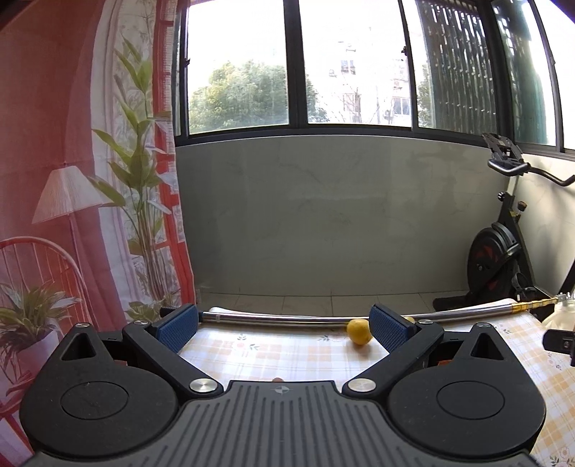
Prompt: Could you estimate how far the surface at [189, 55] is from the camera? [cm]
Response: about 143.6 cm

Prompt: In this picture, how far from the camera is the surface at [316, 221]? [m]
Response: about 1.548 m

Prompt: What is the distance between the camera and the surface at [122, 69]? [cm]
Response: about 60.4 cm

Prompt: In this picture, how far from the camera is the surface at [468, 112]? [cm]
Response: about 138.6 cm

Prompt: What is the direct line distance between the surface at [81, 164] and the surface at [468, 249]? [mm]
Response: about 1985 mm

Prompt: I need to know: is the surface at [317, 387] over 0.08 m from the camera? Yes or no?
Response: no

